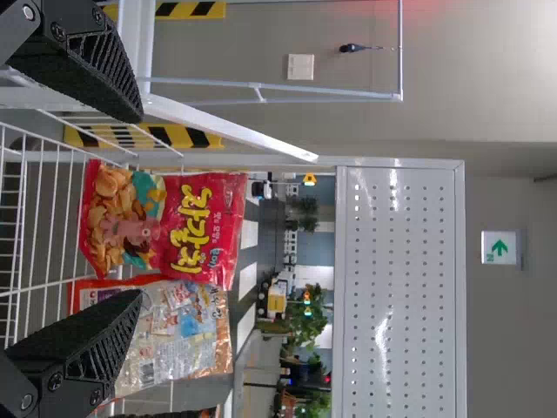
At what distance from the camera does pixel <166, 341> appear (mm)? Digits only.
468
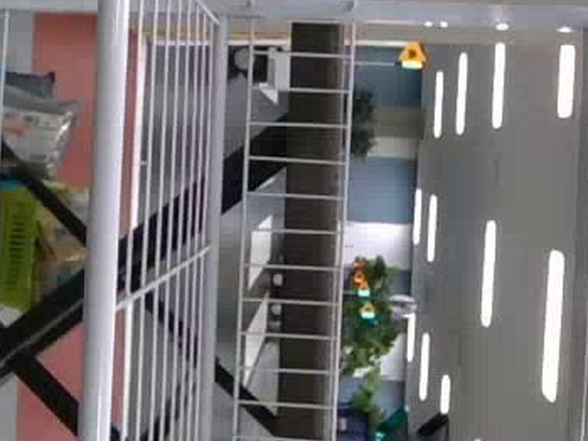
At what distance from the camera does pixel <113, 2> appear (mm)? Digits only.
229
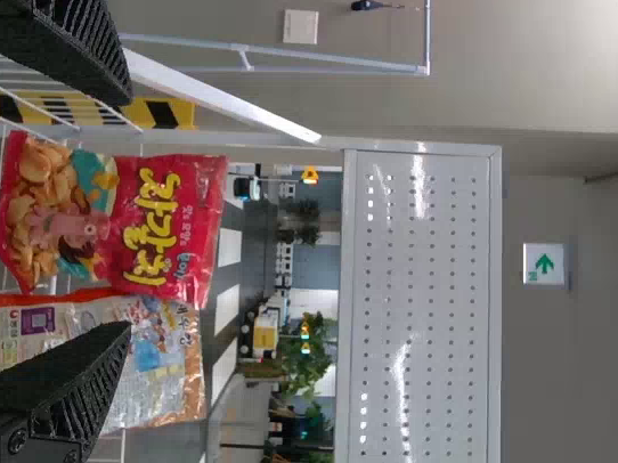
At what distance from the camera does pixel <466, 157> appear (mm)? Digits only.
538
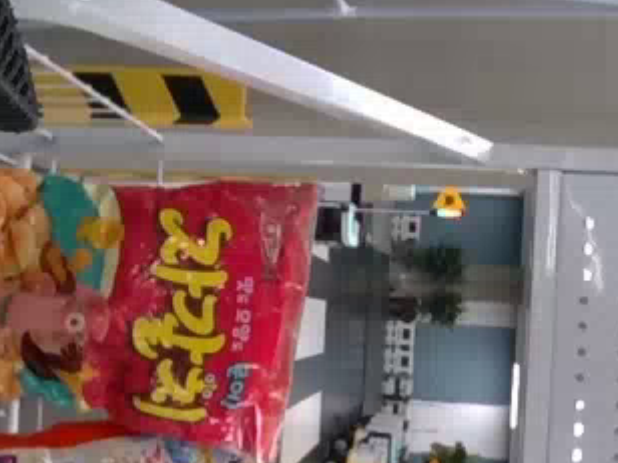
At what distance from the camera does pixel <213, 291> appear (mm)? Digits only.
454
